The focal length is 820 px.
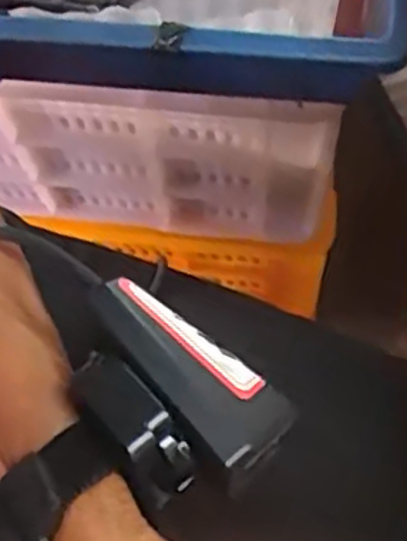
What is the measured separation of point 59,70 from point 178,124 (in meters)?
0.12

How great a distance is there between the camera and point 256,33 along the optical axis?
0.40 m

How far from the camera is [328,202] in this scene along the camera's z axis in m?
0.68

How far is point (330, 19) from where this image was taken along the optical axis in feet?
1.62

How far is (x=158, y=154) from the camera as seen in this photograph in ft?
1.99

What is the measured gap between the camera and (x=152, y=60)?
422 mm

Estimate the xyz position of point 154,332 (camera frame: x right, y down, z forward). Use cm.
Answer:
(-1.5, 1.8, 25.3)

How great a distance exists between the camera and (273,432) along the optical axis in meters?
0.24

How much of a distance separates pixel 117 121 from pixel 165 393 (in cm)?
35.5

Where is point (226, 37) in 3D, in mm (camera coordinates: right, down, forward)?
(12, -117, 403)

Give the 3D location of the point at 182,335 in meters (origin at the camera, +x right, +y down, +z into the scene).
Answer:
(-0.006, 0.019, 0.254)

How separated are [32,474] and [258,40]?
24.7 centimetres

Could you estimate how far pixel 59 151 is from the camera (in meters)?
0.62

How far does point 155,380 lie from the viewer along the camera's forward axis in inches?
9.53

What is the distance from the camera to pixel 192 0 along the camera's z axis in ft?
1.62
